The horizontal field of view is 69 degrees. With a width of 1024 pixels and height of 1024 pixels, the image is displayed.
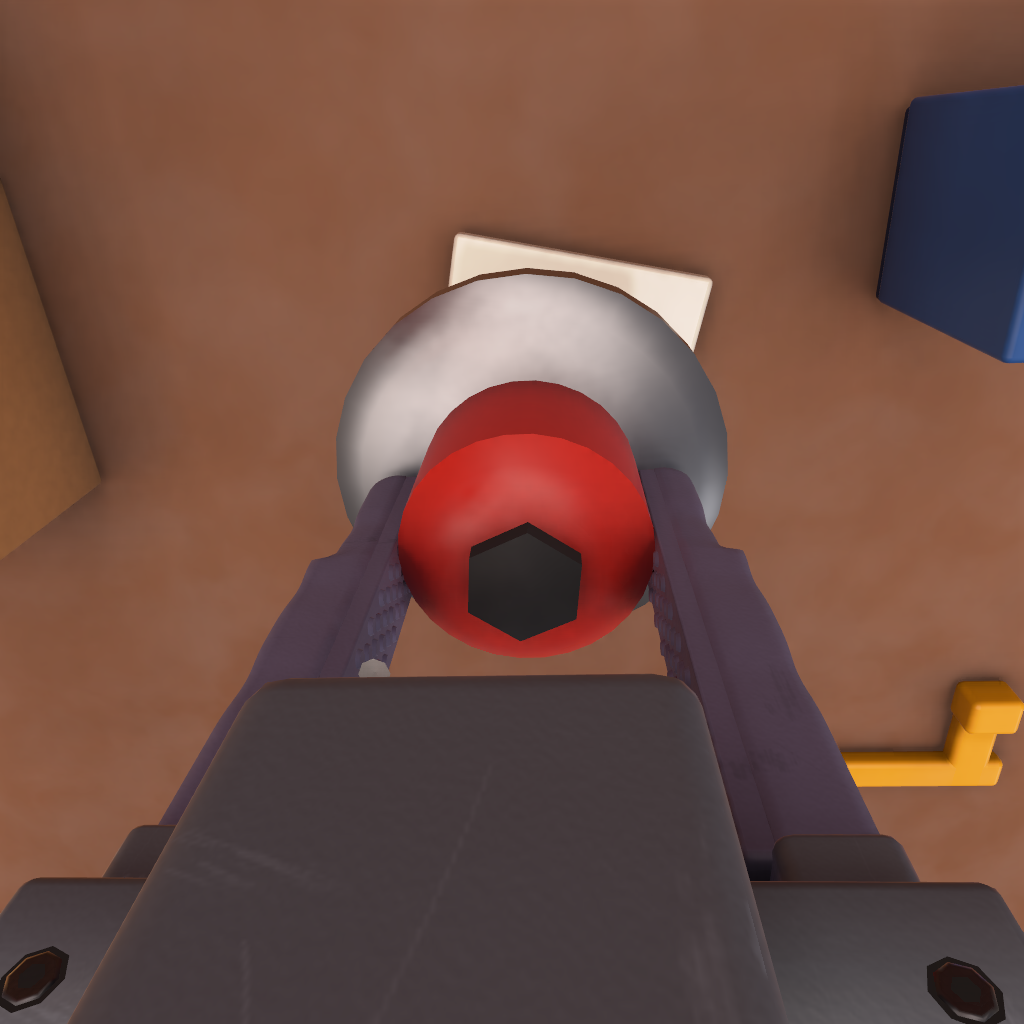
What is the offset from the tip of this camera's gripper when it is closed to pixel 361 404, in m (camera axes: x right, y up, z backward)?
(-0.037, 0.022, 0.007)

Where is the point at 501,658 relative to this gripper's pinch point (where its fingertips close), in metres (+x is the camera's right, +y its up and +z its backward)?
(-0.009, -0.069, -0.169)

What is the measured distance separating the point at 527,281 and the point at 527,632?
0.071m

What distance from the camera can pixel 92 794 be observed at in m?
0.390

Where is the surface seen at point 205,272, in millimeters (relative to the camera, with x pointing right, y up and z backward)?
(-110, 86, -266)

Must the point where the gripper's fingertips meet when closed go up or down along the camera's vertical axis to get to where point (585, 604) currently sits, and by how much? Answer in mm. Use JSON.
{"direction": "down", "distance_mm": 18}

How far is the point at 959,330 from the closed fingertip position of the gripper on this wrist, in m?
0.133

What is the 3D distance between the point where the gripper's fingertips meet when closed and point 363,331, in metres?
0.136

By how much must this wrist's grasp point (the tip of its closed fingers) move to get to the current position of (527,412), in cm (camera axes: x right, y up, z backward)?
(-0.1, 1.7, 3.1)

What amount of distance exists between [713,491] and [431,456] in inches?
2.65

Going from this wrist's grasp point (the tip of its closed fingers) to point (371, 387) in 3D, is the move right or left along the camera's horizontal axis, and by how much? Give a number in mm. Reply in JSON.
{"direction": "left", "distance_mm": 35}

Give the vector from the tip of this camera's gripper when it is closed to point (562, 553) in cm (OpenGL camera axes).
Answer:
(0.4, -0.8, 4.5)

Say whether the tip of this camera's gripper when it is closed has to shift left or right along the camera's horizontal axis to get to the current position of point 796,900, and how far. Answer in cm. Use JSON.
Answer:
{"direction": "right", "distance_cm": 1.8}

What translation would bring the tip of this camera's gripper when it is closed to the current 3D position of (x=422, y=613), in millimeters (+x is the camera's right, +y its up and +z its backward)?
(-44, -47, -160)

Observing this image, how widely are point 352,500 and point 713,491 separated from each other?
0.274ft

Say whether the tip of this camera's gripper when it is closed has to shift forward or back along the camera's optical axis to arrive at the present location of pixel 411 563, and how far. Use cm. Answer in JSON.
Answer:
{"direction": "back", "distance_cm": 3.2}

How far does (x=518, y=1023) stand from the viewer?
1.18 inches

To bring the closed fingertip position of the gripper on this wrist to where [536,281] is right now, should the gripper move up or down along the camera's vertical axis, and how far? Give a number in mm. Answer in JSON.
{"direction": "up", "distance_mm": 45}

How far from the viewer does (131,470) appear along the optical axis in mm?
303

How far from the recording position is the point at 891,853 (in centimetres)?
7.1
